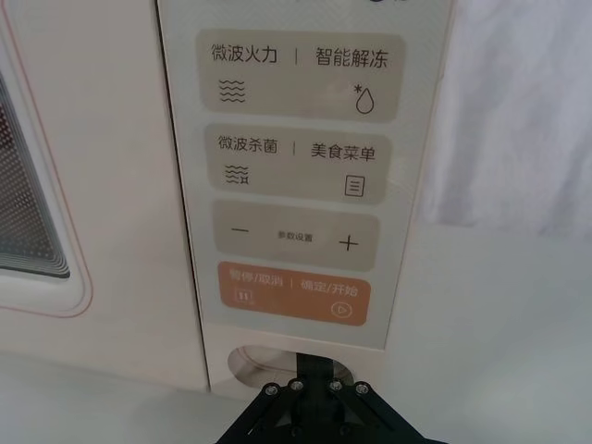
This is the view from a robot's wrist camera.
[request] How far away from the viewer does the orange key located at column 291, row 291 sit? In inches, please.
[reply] I'd say 5.6 inches.
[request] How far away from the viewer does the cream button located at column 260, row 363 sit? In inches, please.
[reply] I'd say 6.6 inches.
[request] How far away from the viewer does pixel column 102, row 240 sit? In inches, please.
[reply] I'd say 5.9 inches.
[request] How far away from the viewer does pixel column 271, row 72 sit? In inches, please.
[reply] I'd say 4.1 inches.
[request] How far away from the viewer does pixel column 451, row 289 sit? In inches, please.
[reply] I'd say 11.2 inches.
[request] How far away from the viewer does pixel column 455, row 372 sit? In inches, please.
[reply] I'd say 8.6 inches.
